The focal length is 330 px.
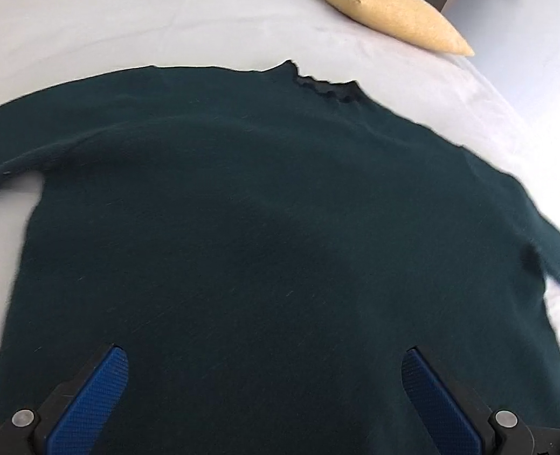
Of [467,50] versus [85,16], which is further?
[467,50]

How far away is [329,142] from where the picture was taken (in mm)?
289

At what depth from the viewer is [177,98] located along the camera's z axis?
0.928 ft

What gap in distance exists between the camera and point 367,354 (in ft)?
0.596

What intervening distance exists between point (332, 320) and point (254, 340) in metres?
0.048

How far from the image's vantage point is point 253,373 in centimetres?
16.1

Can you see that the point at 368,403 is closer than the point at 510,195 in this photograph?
Yes

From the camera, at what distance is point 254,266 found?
19.9 centimetres

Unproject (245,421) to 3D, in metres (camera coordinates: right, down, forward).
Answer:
(-0.017, 0.096, 0.145)

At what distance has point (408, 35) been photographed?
2.107 ft

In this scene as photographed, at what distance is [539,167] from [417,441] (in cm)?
51.7

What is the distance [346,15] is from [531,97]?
163.9cm

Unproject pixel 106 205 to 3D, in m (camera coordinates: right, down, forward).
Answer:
(-0.114, -0.016, 0.200)

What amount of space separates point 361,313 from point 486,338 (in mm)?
115

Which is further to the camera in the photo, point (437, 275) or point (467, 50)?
point (467, 50)

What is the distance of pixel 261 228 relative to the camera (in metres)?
0.213

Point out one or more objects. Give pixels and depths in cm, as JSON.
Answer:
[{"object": "bed", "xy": [167, 23], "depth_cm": 48.5}, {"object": "dark green sweater", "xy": [275, 255], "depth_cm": 20.6}]

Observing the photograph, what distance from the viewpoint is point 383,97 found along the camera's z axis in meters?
0.429
